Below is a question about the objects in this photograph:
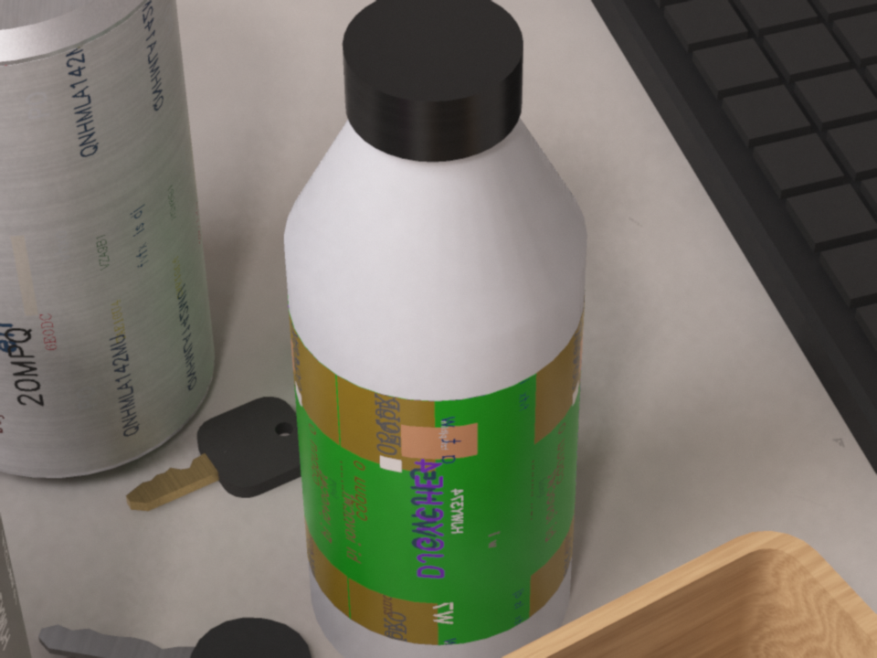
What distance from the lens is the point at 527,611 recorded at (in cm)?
47.0

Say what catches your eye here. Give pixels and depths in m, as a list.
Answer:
- key [233,456]: 0.518 m

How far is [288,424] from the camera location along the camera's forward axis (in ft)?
1.721

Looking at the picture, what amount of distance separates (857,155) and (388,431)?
18.6 cm

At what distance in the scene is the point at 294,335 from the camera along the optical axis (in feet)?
1.416

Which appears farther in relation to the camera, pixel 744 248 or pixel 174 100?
pixel 744 248

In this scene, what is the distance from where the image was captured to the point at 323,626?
48.6 cm

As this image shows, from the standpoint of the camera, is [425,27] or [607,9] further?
[607,9]

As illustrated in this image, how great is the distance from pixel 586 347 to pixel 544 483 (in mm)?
102

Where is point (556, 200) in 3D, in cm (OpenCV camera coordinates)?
(2.1, -2.2, 41.6)

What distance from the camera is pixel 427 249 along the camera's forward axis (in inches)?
15.82

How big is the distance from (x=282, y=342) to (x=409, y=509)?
0.381 ft

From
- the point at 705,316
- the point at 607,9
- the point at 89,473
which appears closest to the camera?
the point at 89,473

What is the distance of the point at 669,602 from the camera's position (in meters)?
0.407

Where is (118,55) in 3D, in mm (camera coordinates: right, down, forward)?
(-60, -51, 445)

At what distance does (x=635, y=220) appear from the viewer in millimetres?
574

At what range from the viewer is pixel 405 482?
0.434 m

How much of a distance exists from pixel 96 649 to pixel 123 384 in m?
0.056
